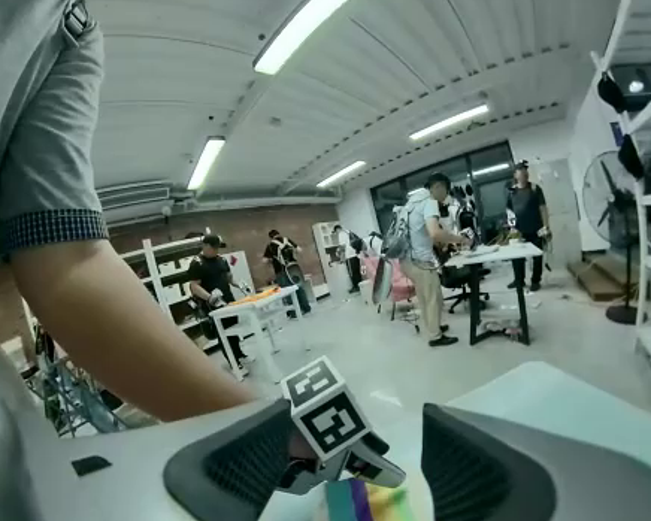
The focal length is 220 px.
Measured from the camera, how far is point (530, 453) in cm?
3.0

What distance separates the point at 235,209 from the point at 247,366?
3.273m

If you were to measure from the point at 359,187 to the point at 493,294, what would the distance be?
3905 mm

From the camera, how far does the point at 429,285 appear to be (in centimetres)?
177.6

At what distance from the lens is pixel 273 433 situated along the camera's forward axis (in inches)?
2.79

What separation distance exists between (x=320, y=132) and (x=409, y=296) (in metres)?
2.789

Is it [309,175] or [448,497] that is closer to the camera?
[448,497]

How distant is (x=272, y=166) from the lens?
4112mm

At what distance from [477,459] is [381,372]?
6.161 ft

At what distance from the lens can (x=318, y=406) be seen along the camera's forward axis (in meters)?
0.194

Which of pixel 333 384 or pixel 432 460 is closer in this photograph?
pixel 432 460

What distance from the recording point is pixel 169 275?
3.375 m

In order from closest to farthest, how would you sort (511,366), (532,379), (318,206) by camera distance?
(532,379)
(511,366)
(318,206)

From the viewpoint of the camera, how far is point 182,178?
11.310 ft

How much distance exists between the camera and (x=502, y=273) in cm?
320.4

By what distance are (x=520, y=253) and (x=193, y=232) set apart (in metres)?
4.741

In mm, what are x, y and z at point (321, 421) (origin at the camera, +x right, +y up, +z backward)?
(-8, -159, -191)

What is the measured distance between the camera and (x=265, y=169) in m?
4.139

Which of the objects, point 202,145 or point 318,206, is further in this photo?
point 318,206

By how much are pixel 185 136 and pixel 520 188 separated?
13.634 ft

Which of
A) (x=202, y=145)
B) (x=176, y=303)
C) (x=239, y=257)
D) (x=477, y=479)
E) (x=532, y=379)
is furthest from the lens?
(x=239, y=257)

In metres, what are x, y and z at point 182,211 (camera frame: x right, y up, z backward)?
(-2.541, 0.929, -3.814)

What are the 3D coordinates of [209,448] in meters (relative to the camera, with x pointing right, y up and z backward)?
(-0.034, -0.049, -0.046)
